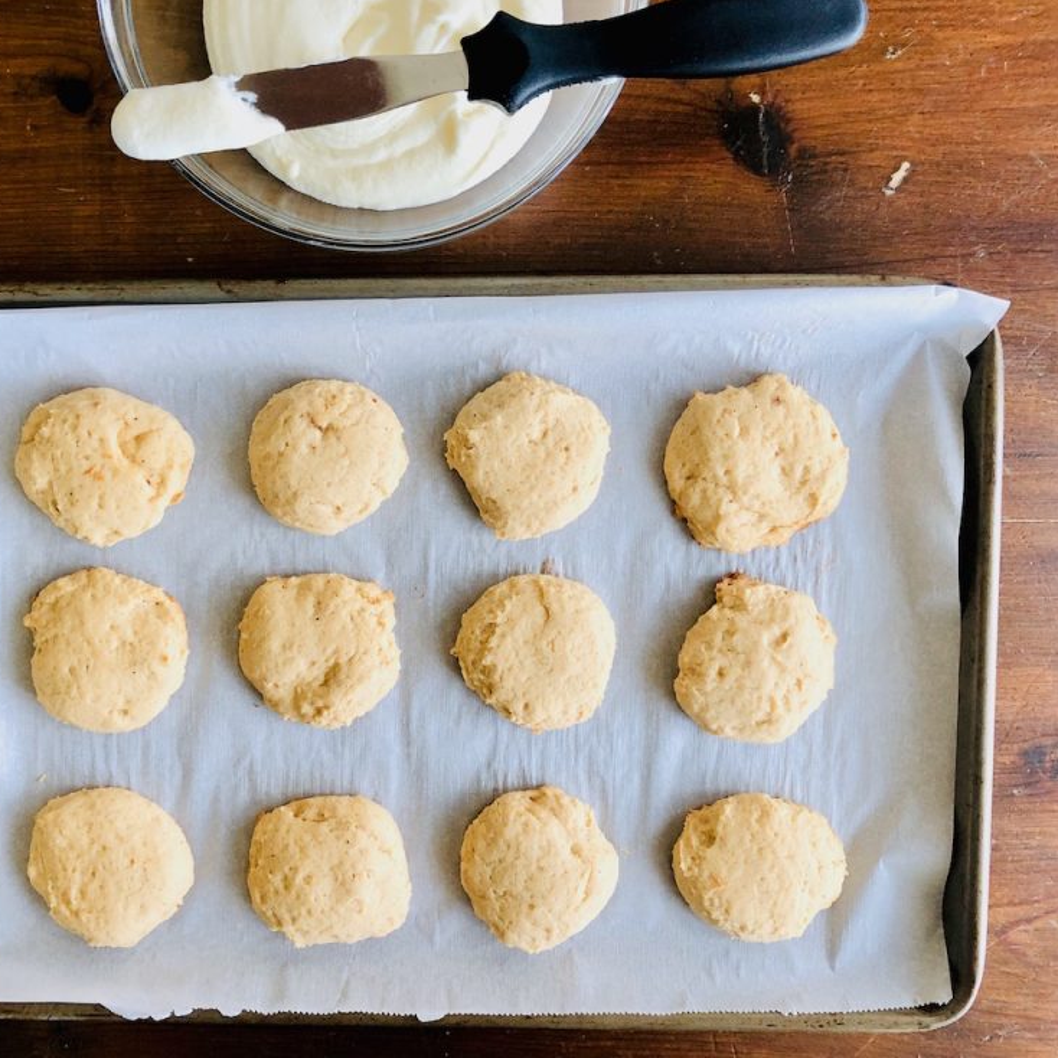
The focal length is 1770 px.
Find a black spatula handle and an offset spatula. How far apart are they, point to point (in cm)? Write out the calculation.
Black spatula handle: pixel (669, 38), depth ~ 54.0 cm
Offset spatula: pixel (503, 68), depth ~ 55.4 cm
Offset across the image ~ 5.0 cm
Depth offset = 55.4 - 54.0 = 1.4 cm
Straight-line distance = sqrt(offset across the image**2 + depth offset**2) = sqrt(5.0**2 + 1.4**2) = 5.2 cm
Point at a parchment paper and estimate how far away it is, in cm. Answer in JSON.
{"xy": [434, 712], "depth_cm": 66.1}
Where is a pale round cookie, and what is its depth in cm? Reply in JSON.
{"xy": [756, 464], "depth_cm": 64.0}
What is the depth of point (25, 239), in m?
0.654
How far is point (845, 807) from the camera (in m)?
0.657
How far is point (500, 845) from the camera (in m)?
0.645
